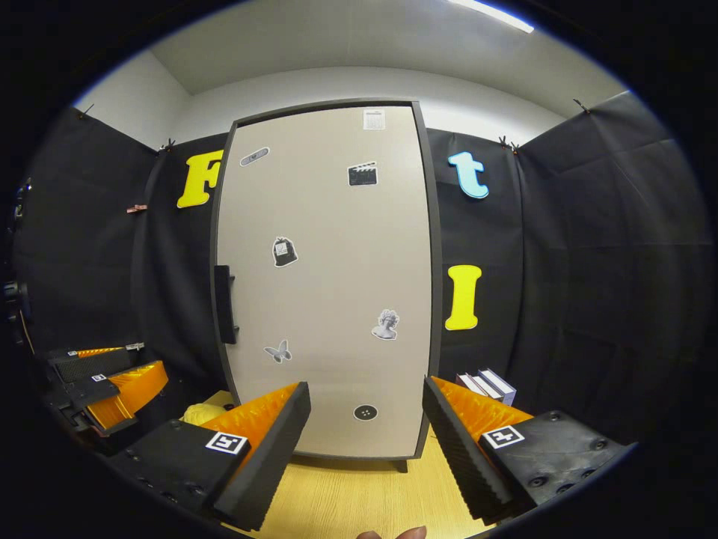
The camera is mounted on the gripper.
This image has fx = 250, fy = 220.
Along the camera's viewing axis, the tall beige cabinet located at <327, 284> is 14.3 inches out.
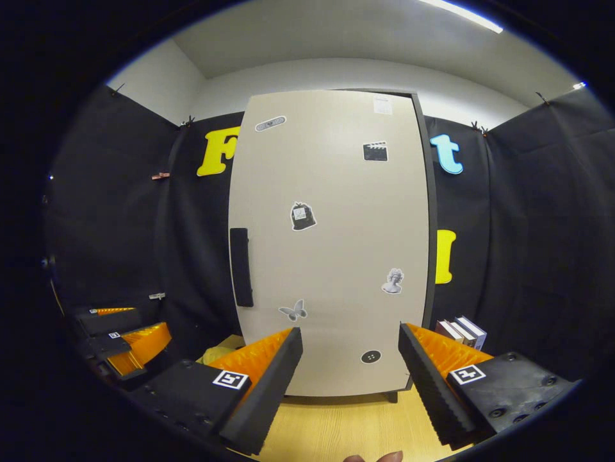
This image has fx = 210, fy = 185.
Along the camera's viewing axis, point <179, 314> is 28.4 inches out.
